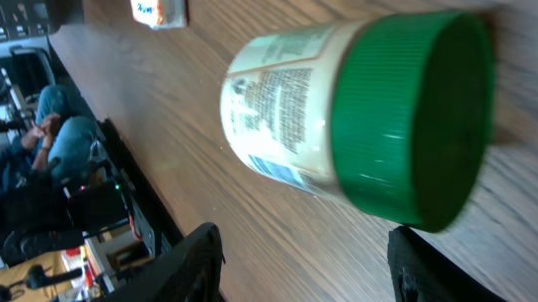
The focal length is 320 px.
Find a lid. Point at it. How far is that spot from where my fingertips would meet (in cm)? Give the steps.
Where the fingertips would meet: pixel (307, 240), depth: about 9.5 cm
Lid: pixel (410, 115), depth: about 7.0 cm
Forward = object depth - fingertip depth = 7.0 - 9.5 = -2.5 cm
Right of the fingertips: about 2.3 cm
Down from the fingertips: about -3.6 cm
Total distance = sqrt(forward^2 + right^2 + down^2) = sqrt((-2.5)^2 + 2.3^2 + (-3.6)^2) = 4.9 cm
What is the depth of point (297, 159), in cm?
9.2
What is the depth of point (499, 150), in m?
0.118
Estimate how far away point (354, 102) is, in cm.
7.8
